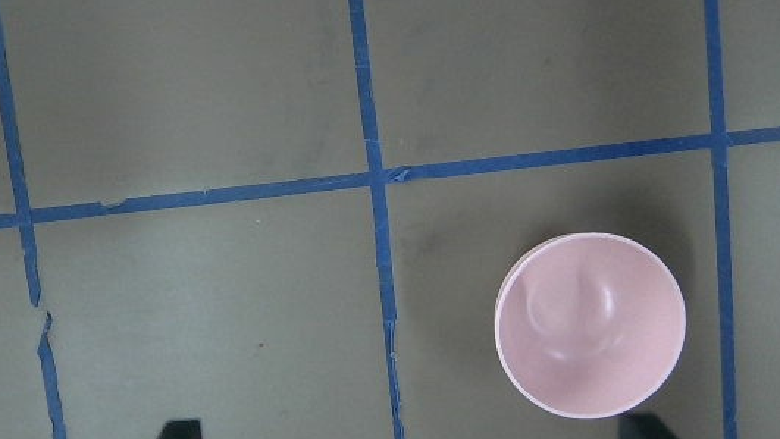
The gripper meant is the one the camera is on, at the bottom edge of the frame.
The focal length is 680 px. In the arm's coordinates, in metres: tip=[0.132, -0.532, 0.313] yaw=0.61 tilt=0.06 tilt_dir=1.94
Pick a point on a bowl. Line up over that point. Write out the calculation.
Bowl: pixel (589, 306)
Going straight down, the gripper lands at: (371, 251)
Gap right in the picture ≈ 0.149 m
Gap up in the picture ≈ -0.040 m
Picture right, in the arm's axes = (cos(yaw), sin(yaw)) = (cos(0.61), sin(0.61)) = (0.820, 0.573)
Picture up, in the arm's axes = (-sin(yaw), cos(yaw)) = (-0.573, 0.820)
Move = gap right × picture right + gap up × picture up = 0.149 × (0.820, 0.573) + (-0.040) × (-0.573, 0.820) = (0.145, 0.053) m
Target = tip + move = (0.132, -0.532) + (0.145, 0.053) = (0.277, -0.479) m
Length of the move = √(0.145² + 0.053²) = 0.154 m
Lined up to begin with (within 0.02 m)? 0.154 ≥ 0.02, so no
